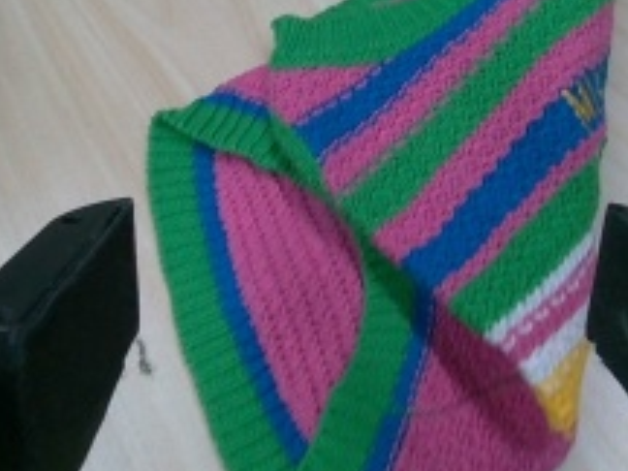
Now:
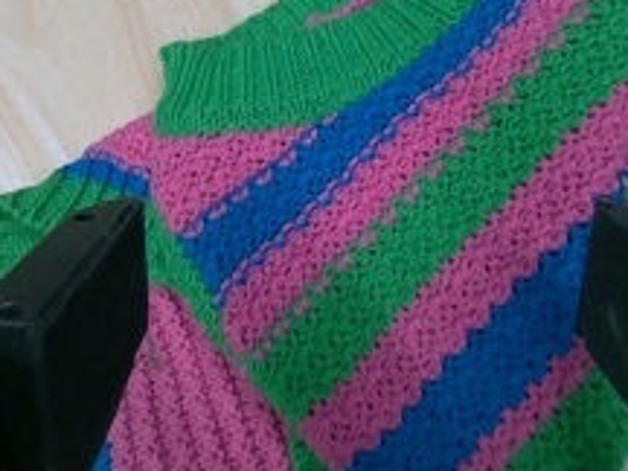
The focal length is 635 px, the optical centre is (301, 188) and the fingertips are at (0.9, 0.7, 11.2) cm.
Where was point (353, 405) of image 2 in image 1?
[408, 224]
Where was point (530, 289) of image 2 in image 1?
[522, 145]
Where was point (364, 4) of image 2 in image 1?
out of view
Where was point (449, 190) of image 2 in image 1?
[468, 96]
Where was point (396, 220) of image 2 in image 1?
[434, 117]
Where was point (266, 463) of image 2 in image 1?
[345, 282]
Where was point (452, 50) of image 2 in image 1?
[468, 16]
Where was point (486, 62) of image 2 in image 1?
[491, 21]
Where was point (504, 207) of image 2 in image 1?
[504, 101]
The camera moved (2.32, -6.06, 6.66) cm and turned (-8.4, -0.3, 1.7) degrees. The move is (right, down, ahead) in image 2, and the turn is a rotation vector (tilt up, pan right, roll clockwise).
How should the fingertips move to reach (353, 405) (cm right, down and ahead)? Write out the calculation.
Same point in image 1: (408, 224)
Lens distortion: small
With the camera's turn undone = (408, 224) rotated by (8.4, 0.3, -1.7) degrees = (411, 127)
Parallax in y = 127 - 405 = -278 px
Pixels from centre = 127 - 188 = -61 px
Depth = (focal length * move down - pixels from centre * move ahead) / parallax = (635 * (-6.06) - (-61) * 6.66) / (-278) = (-3848.1 - (-406.26)) / (-278) = -3441.84 / (-278) = 12.4 cm
Right of the camera = (x - centre x) * depth / focal length = (353 - 301) * 12.4 / 635 = 1.0 cm
Down from the camera = (y - centre y) * depth / focal length = (405 - 188) * 12.4 / 635 = 4.2 cm
From the fingertips = (right, down, depth) - fingertips = (1.0, 4.2, 12.4) - (0.9, 0.7, 11.2) = (0.1, 3.5, 1.2) cm
Between the fingers? no
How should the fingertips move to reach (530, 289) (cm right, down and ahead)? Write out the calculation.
Same point in image 1: (522, 145)
Lens distortion: small
With the camera's turn undone = (522, 145) rotated by (8.4, 0.3, -1.7) degrees = (528, 43)
Parallax in y = 43 - 289 = -246 px
Pixels from centre = 43 - 188 = -145 px
Depth = (focal length * move down - pixels from centre * move ahead) / parallax = (635 * (-6.06) - (-145) * 6.66) / (-246) = (-3848.1 - (-965.7)) / (-246) = -2882.4 / (-246) = 11.7 cm
Right of the camera = (x - centre x) * depth / focal length = (530 - 301) * 11.7 / 635 = 4.2 cm
Down from the camera = (y - centre y) * depth / focal length = (289 - 188) * 11.7 / 635 = 1.9 cm
From the fingertips = (right, down, depth) - fingertips = (4.2, 1.9, 11.7) - (0.9, 0.7, 11.2) = (3.3, 1.2, 0.5) cm
Between the fingers? maybe
